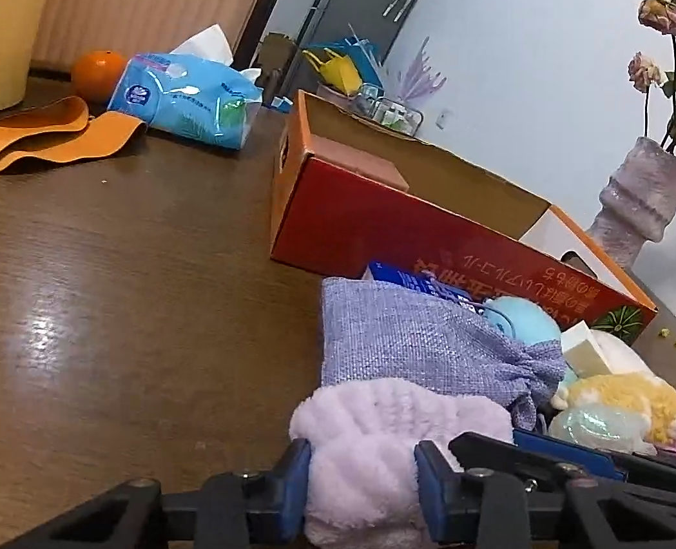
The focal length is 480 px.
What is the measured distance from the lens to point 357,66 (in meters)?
2.566

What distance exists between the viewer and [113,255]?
9.34 inches

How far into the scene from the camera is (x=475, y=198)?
529mm

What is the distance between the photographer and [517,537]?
0.067m

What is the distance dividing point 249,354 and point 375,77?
2.507 metres

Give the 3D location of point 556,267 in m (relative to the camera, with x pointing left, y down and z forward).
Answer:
(-0.153, -0.008, 0.315)

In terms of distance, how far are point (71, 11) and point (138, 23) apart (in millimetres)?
82

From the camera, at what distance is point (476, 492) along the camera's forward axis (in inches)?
3.78

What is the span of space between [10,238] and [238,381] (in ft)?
0.488

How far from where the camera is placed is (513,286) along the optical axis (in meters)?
0.322

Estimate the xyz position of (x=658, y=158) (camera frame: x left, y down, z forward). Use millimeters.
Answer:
(-516, -208, 647)

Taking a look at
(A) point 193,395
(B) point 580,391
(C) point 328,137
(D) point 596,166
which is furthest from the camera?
(D) point 596,166

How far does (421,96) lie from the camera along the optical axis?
7.367ft

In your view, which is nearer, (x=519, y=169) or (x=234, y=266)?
(x=234, y=266)

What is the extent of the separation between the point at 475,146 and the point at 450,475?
1.729 metres

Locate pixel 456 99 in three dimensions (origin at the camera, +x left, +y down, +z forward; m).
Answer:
(-0.489, -0.755, 1.913)

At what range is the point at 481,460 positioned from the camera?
14.3 cm

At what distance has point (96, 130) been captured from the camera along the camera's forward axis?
0.349 m

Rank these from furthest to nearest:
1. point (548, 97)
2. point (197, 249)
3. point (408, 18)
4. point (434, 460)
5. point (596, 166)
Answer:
point (408, 18) > point (548, 97) > point (596, 166) > point (197, 249) > point (434, 460)

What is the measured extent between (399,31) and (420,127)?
112.6 cm

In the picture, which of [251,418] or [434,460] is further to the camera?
[251,418]

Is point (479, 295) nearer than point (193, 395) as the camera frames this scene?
No

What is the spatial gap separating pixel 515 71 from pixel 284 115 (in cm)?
126.5
